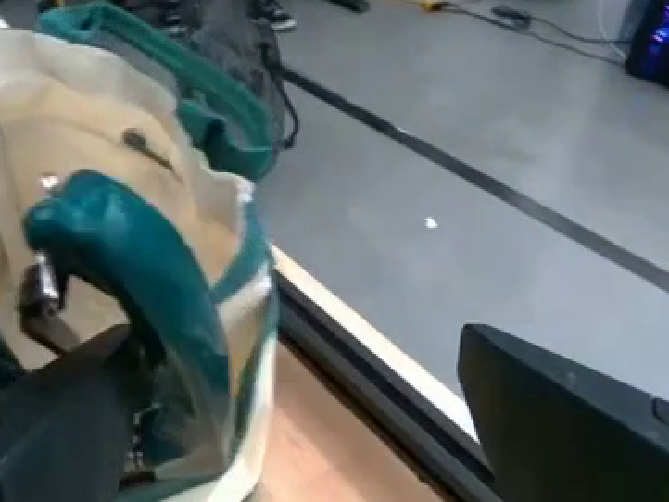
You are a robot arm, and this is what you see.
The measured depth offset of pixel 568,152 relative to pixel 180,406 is 2.05 meters.
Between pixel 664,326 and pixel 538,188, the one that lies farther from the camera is pixel 538,188.
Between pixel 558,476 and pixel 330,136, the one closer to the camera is pixel 558,476.
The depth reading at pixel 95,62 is 0.22 meters.
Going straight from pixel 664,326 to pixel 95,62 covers 1.64 meters.
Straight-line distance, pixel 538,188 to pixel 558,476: 2.02 meters.
